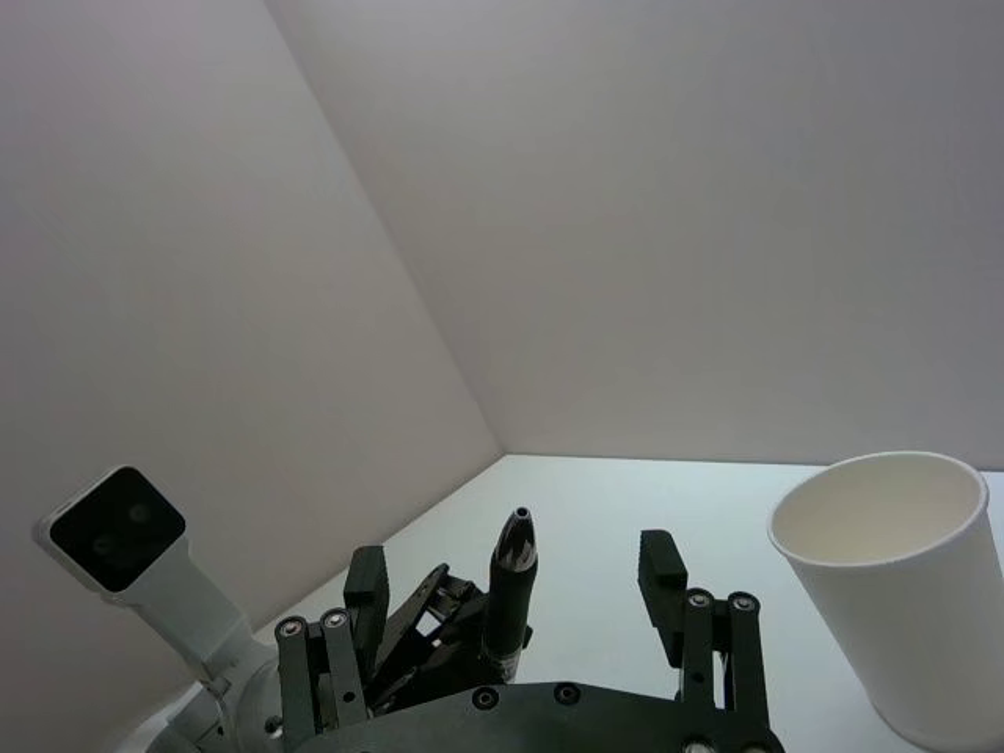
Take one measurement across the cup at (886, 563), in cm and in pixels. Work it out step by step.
Physical size ≈ 12.7 cm
Edge pixels: (886, 452), (886, 720)
Size in the image = 720 - 452 = 268 px
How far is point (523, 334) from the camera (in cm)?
79.2
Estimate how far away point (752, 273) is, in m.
0.49
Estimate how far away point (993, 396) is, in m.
0.40
